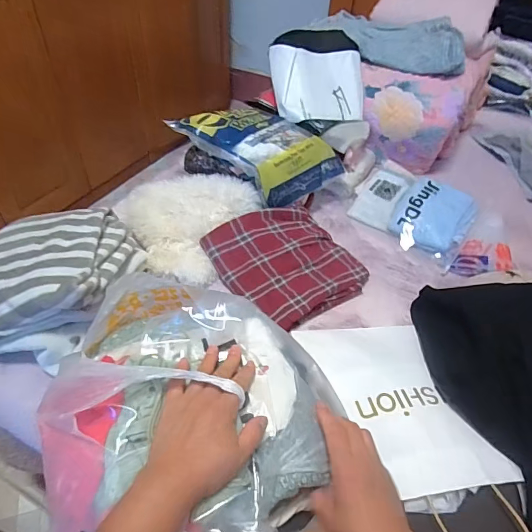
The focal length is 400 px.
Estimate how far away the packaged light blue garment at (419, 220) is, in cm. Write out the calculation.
Opposite edges: (362, 186), (465, 237)
Physical size ≈ 28.7 cm
Size in the image = √((465 − 362)² + (237 − 186)²) = 115 px
Distance = focal length × physical size / size in the image = 400 × 28.7 / 115 = 99.8 cm
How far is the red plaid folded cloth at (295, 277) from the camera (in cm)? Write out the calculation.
Opposite edges: (234, 219), (329, 309)
Physical size ≈ 27.9 cm
Size in the image = √((329 − 234)² + (309 − 219)²) = 131 px
Distance = focal length × physical size / size in the image = 400 × 27.9 / 131 = 85.2 cm
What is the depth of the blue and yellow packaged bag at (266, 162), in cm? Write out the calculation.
Opposite edges: (164, 121), (343, 171)
Physical size ≈ 45.8 cm
Size in the image = √((343 − 164)² + (171 − 121)²) = 186 px
Distance = focal length × physical size / size in the image = 400 × 45.8 / 186 = 98.5 cm
